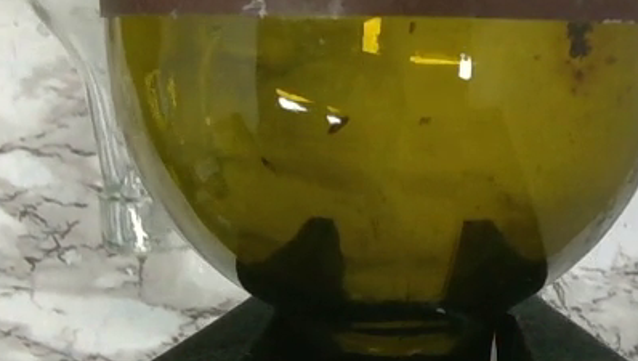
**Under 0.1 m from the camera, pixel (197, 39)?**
yep

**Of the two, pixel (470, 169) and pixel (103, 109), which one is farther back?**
pixel (103, 109)

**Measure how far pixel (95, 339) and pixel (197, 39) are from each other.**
0.233 m

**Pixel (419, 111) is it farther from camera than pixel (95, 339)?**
nope

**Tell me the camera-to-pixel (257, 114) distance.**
0.079 m

